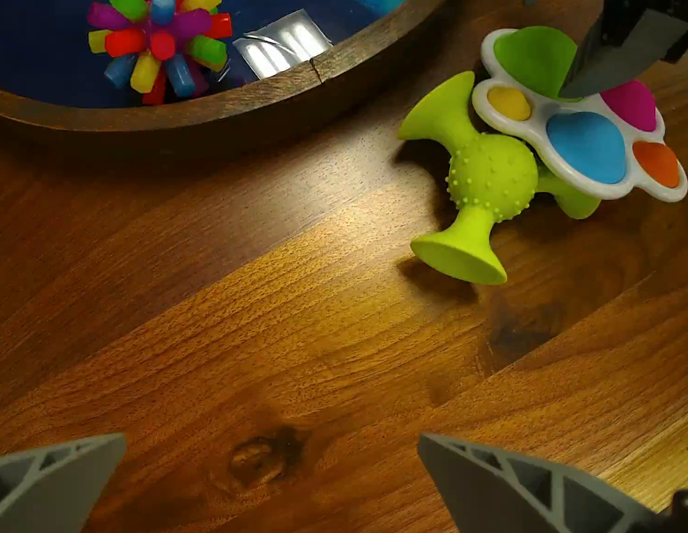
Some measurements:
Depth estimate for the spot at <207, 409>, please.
Depth: 24 centimeters.
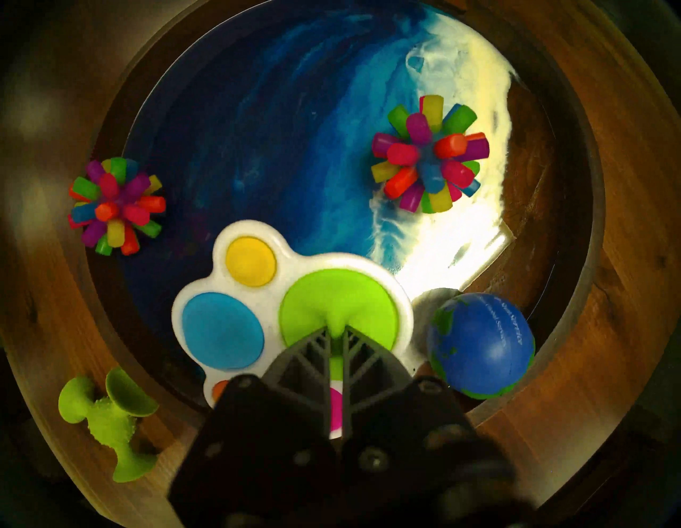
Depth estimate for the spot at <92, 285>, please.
Depth: 17 centimeters.
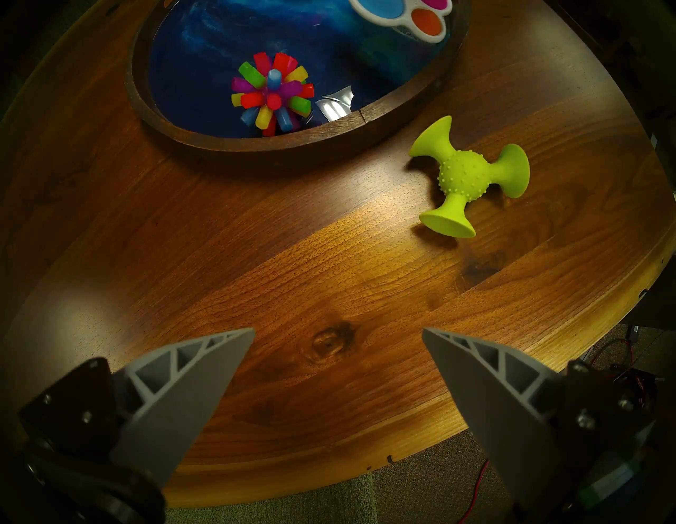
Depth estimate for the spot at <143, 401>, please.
Depth: 6 centimeters.
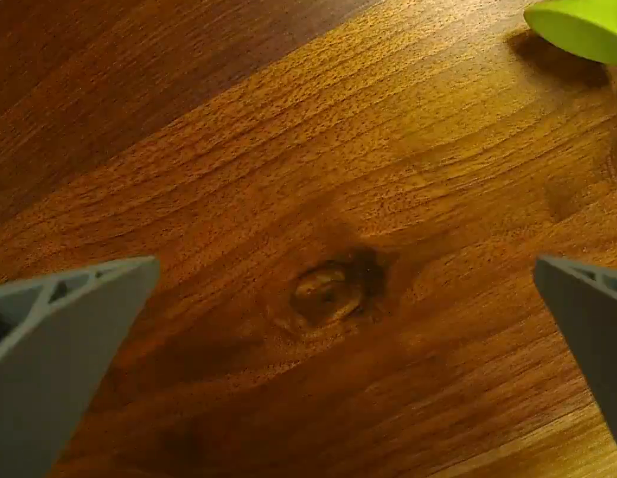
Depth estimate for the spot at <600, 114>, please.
Depth: 24 centimeters.
